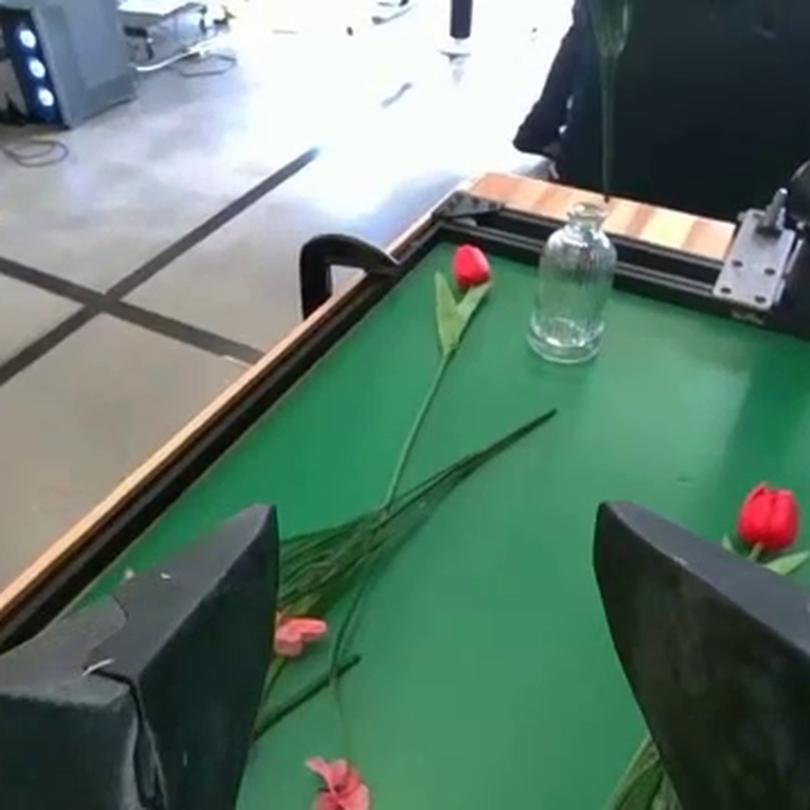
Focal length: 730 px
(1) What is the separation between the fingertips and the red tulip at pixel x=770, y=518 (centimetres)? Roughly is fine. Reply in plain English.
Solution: That's about 44 cm.
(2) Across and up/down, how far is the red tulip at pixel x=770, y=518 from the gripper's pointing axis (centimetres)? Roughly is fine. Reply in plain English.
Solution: You'd move 25 cm to the right and 17 cm down.
